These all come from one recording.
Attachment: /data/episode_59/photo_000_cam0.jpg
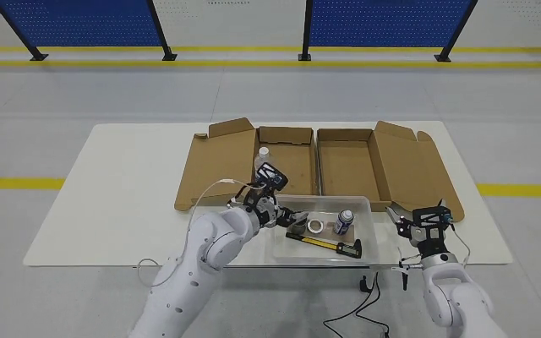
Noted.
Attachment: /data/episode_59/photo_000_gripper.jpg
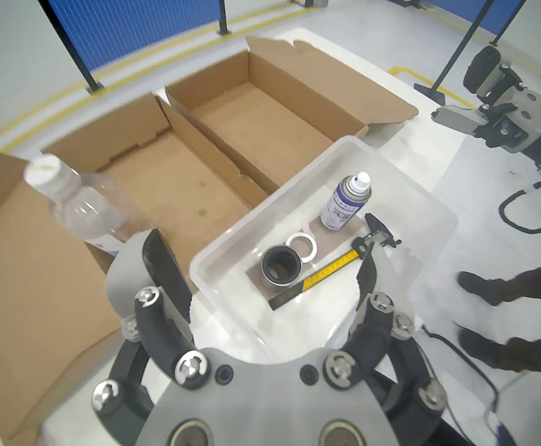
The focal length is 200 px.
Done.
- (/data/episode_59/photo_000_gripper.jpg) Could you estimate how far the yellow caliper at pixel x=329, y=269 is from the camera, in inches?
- 12.1 inches
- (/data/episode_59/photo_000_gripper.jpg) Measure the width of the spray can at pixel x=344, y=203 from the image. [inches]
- 1.6 inches
